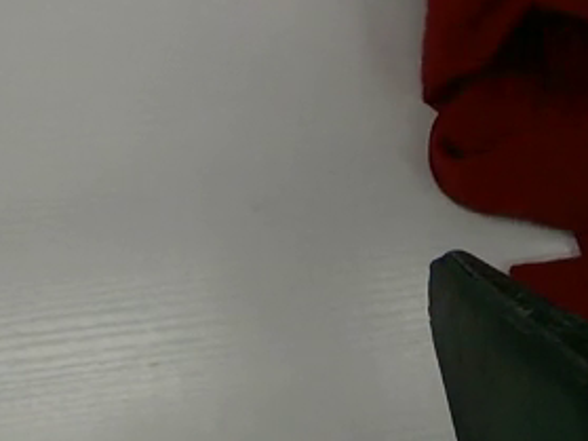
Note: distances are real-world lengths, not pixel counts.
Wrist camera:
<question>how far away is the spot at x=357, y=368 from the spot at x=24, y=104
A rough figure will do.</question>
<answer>182 mm.</answer>
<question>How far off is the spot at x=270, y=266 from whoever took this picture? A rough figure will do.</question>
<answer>347 mm.</answer>
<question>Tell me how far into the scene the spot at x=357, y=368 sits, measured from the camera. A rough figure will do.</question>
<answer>341 mm.</answer>
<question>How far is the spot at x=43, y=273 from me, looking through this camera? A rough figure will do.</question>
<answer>337 mm.</answer>
